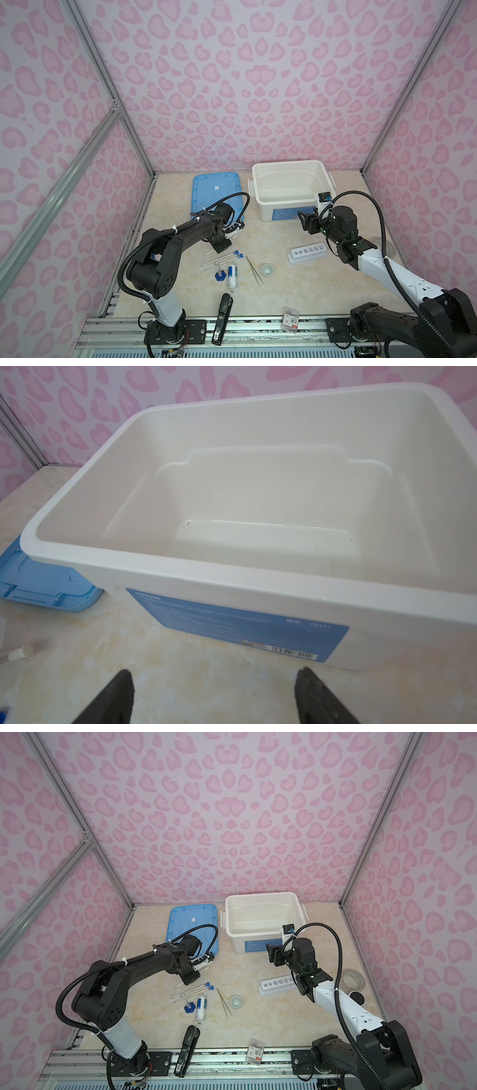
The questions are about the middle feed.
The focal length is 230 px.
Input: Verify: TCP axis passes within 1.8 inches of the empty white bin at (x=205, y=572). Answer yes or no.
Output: yes
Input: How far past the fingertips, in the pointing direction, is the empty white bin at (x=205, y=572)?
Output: Around 4.8 centimetres forward.
